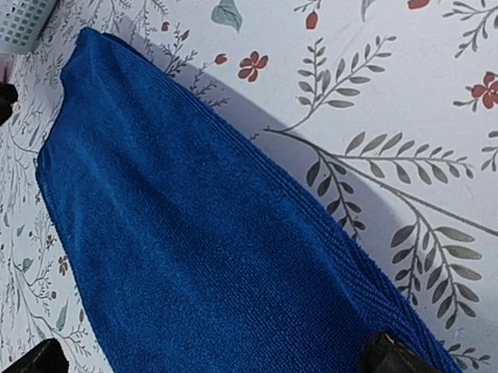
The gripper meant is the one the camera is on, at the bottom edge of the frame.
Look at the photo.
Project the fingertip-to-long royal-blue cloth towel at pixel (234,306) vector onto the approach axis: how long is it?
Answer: About 40 millimetres.
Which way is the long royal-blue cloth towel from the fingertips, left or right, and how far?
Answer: Probably 9 millimetres right.
